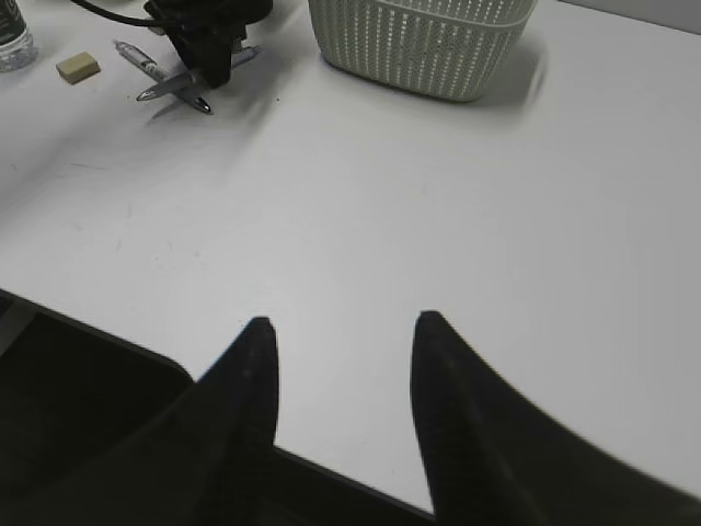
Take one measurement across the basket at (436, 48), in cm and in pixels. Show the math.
Actual size ≈ 18.1 cm
Edge pixels: (321, 50), (509, 50)
Size in pixels = 509 − 321 = 188 px
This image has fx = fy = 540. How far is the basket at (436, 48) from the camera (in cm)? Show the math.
Depth = focal length × actual size / size in pixels = 540 × 18.1 / 188 = 52.0 cm
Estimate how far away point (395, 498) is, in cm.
31.6
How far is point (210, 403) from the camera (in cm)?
8.2
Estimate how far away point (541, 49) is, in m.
0.58
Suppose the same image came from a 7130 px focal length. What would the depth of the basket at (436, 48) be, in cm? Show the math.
Depth = focal length × actual size / size in pixels = 7130 × 18.1 / 188 = 686.5 cm
